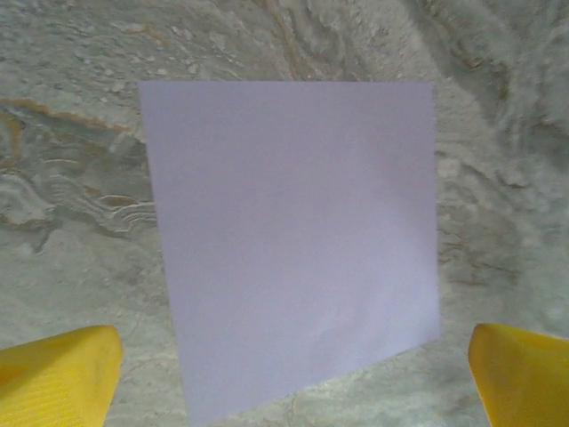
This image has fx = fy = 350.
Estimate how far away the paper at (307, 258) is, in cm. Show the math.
Physical size: about 19.6 cm
Opposite edges: (284, 82), (324, 381)
Size in pixels = sqrt((324 - 284)^2 + (381 - 82)^2) = 302 px
Depth = focal length * physical size / size in pixels = 350 * 19.6 / 302 = 22.7 cm
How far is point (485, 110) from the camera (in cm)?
27.3
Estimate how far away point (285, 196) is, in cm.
21.2
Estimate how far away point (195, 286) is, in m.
0.195
